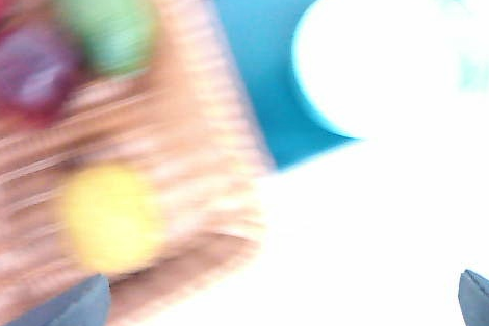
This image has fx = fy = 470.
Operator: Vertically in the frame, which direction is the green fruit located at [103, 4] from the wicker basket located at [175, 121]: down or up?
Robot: up
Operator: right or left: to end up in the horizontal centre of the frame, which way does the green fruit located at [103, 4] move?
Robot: right
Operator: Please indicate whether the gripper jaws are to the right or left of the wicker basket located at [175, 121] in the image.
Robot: right
